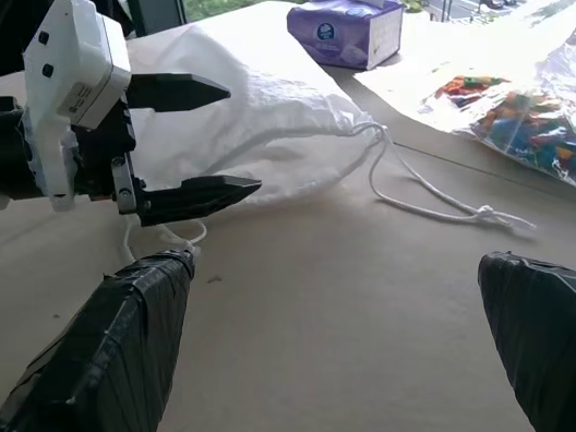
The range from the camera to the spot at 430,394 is 177 millimetres.
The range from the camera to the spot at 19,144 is 224 millimetres.
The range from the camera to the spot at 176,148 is 317 millimetres.
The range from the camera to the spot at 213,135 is 315 millimetres.
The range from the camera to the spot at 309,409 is 179 millimetres.
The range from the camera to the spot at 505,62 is 347 millimetres.
